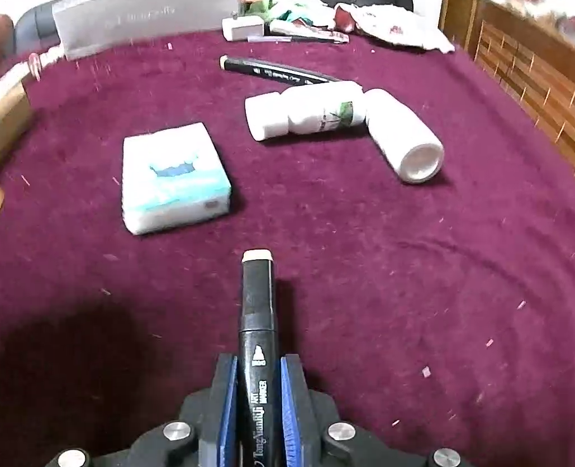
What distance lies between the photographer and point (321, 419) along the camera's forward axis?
77mm

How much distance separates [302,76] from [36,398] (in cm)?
29.9

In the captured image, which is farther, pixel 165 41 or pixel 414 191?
pixel 165 41

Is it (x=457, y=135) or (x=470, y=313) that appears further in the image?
(x=457, y=135)

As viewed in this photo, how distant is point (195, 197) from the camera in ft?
0.555

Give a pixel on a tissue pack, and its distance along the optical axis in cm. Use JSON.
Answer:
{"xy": [173, 179], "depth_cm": 17.3}

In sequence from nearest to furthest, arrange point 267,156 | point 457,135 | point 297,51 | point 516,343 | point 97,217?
point 516,343
point 97,217
point 267,156
point 457,135
point 297,51

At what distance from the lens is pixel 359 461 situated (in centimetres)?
6.0

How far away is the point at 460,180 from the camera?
0.210 m

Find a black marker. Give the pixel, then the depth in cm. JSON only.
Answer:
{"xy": [257, 388], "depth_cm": 9.6}

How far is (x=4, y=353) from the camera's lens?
0.121 metres

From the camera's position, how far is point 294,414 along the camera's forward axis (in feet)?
0.252

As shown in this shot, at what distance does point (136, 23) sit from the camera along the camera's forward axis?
0.401 meters

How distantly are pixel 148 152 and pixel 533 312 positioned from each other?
0.775ft

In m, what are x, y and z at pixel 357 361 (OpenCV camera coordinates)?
(0.029, 0.050, 0.129)

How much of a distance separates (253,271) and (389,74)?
29.5 cm

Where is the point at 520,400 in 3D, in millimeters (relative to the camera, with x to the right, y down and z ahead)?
(106, 68, 114)

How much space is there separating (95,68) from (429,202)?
427 millimetres

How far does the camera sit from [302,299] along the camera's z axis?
0.486 feet
